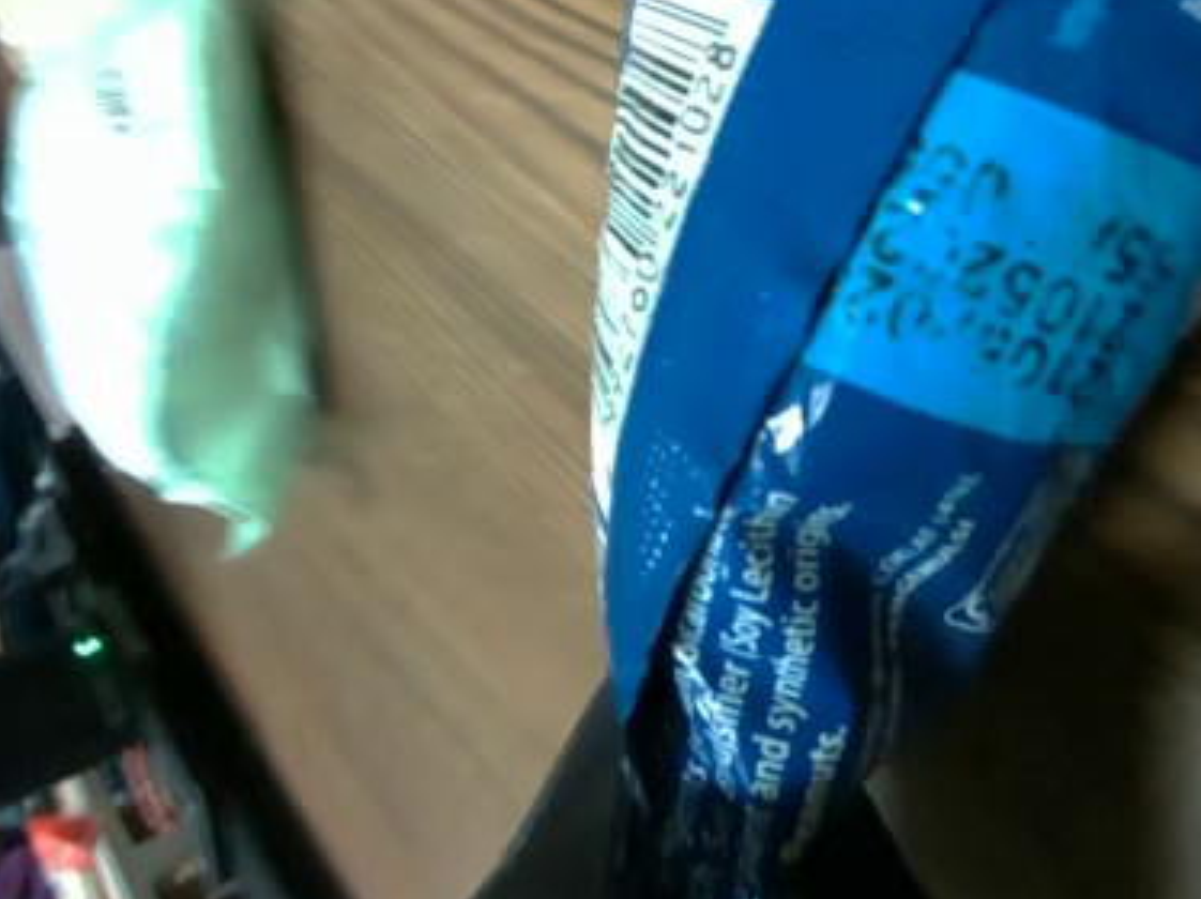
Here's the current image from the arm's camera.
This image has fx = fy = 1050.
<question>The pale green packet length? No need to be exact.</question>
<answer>4 in</answer>
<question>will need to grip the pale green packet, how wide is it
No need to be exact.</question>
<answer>2 in</answer>
